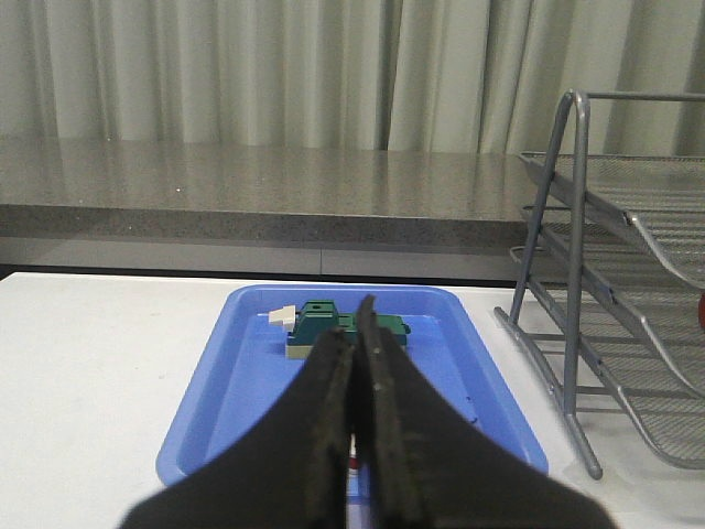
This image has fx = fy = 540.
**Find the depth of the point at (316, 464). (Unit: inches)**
Approximately 2.7 inches

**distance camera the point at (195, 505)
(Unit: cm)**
Approximately 6.1 centimetres

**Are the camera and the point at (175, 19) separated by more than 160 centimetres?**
No

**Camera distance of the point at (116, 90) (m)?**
Approximately 1.223 metres

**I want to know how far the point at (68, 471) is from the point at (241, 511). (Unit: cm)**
Approximately 40.1 centimetres

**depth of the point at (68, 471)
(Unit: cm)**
Approximately 38.7 centimetres

